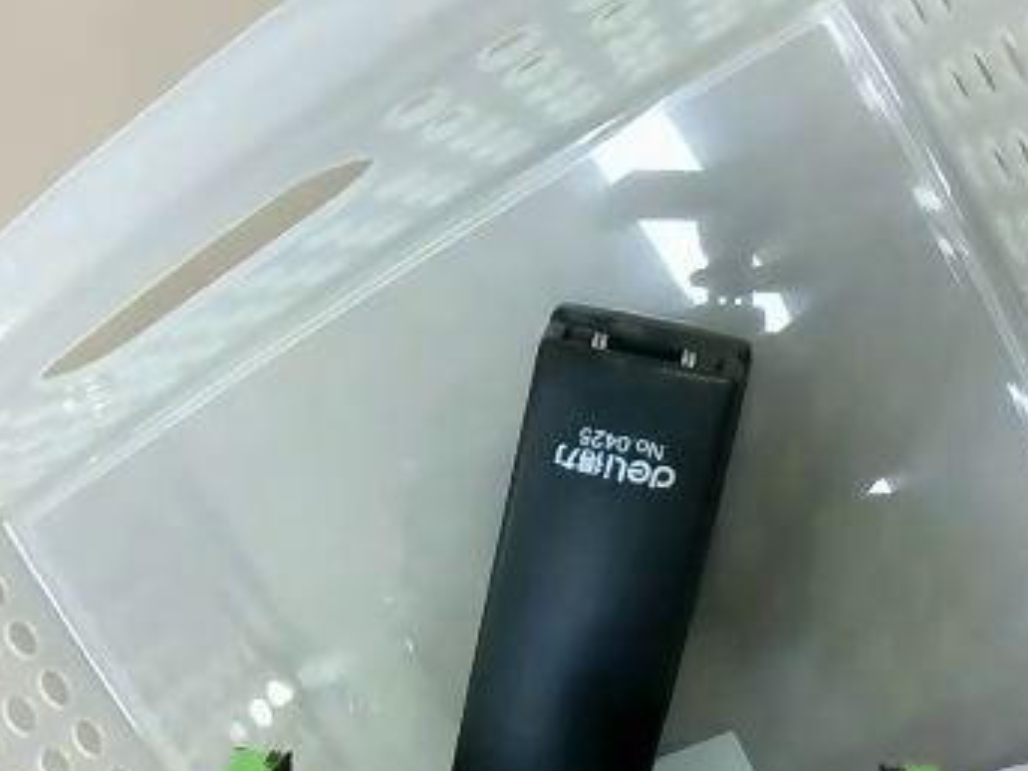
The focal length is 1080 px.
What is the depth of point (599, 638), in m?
0.16
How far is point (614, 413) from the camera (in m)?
0.15
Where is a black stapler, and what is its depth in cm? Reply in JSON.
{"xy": [578, 670], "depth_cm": 15.9}
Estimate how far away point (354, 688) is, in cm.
20.3
